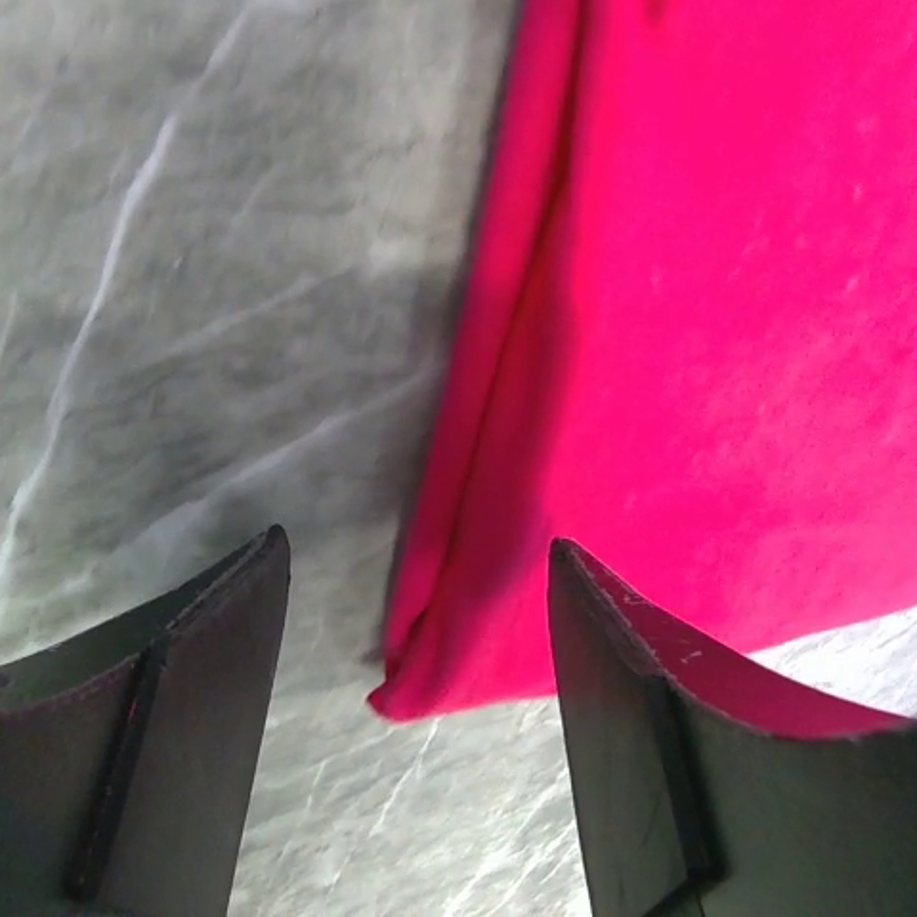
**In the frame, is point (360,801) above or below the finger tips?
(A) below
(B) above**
(A)

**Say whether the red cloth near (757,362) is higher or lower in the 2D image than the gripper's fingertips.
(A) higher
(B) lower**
(A)

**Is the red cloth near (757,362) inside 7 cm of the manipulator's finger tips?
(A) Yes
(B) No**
(B)

